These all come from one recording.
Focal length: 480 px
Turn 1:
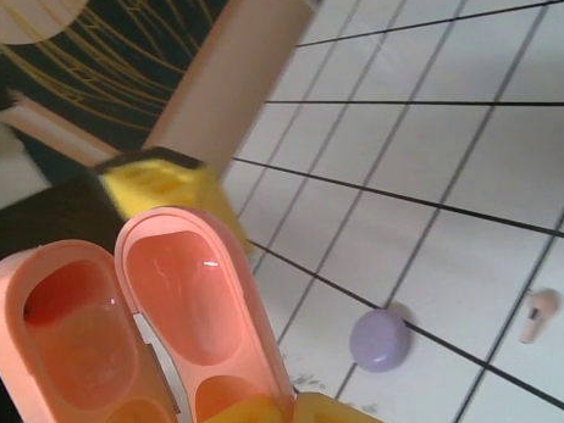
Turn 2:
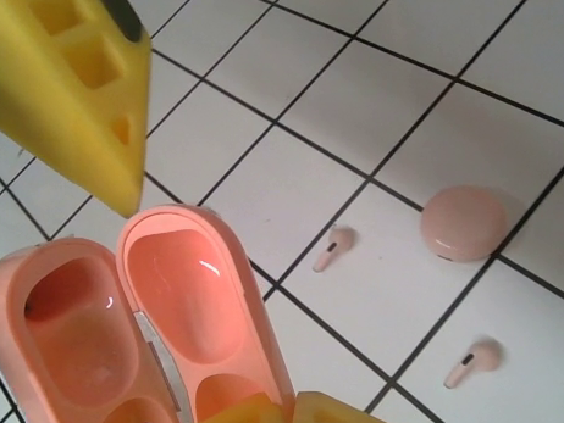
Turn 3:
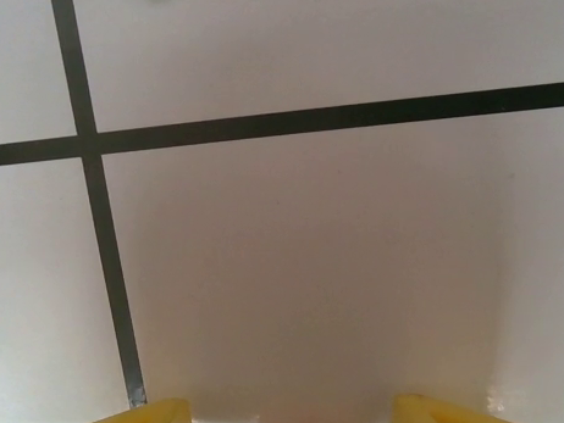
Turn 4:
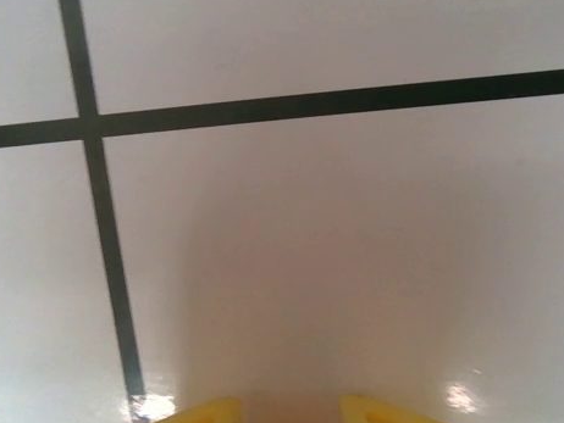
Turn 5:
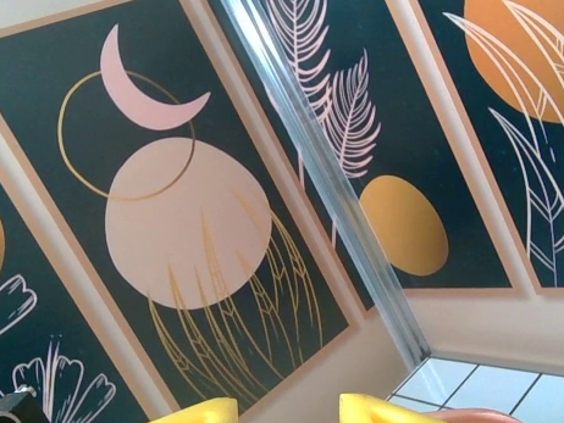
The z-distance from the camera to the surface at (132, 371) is 63.8 cm.
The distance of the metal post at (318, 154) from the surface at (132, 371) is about 44.7 cm.
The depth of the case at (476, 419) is 9.1 cm.
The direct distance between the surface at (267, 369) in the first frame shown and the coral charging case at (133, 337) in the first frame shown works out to 2.9 cm.
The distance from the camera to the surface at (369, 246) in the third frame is 8.8 cm.
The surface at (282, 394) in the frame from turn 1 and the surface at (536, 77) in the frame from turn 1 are 40.1 cm apart.
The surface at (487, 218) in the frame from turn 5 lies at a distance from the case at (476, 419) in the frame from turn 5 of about 59.8 cm.
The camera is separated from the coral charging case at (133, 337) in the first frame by 9.2 cm.
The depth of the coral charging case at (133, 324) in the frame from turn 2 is 9.2 cm.
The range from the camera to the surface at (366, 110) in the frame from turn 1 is 54.9 cm.
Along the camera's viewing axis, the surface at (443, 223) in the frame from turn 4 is 8.6 cm out.
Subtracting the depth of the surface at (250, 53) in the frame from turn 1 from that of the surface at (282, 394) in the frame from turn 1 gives -71.8 cm.
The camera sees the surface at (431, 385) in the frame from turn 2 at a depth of 26.9 cm.
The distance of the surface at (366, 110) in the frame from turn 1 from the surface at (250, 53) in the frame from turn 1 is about 32.3 cm.
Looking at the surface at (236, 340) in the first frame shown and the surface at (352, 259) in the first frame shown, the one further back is the surface at (352, 259) in the first frame shown.
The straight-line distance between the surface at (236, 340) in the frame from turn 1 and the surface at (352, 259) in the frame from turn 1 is 37.9 cm.
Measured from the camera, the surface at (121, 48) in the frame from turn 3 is 8.6 cm away.
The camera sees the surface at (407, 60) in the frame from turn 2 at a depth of 38.6 cm.
